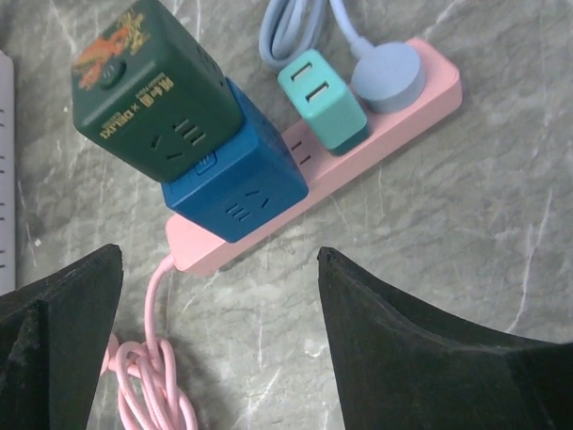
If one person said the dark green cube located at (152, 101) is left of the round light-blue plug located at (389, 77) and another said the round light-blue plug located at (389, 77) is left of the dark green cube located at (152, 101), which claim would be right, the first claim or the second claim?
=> the first claim
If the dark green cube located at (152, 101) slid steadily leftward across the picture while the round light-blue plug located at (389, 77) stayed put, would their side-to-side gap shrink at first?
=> no
